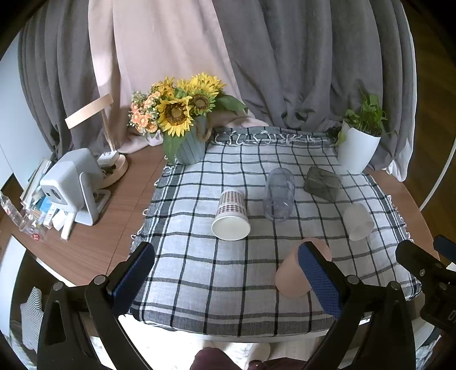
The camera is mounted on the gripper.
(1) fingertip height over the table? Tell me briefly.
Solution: The tool tip's height over the table is 19.9 cm.
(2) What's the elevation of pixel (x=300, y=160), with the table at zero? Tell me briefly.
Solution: Relative to the table, the height of pixel (x=300, y=160) is 0.0 cm.
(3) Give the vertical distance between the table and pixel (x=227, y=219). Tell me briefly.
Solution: Measured up from the table, pixel (x=227, y=219) is at 6.1 cm.
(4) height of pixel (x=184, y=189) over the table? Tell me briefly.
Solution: Relative to the table, the height of pixel (x=184, y=189) is 0.0 cm.
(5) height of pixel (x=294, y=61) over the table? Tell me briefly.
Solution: Measured up from the table, pixel (x=294, y=61) is at 30.8 cm.
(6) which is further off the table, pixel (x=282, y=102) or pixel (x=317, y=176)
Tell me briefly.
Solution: Of pixel (x=282, y=102) and pixel (x=317, y=176), pixel (x=282, y=102) is higher.
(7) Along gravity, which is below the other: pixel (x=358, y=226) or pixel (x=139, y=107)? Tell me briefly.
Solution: The one that's lower is pixel (x=358, y=226).
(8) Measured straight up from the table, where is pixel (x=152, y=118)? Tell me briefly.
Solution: Measured up from the table, pixel (x=152, y=118) is at 20.2 cm.
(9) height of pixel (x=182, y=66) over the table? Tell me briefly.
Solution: Measured up from the table, pixel (x=182, y=66) is at 30.0 cm.
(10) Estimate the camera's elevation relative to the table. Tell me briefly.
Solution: The lens's height over the table is 31.5 cm.
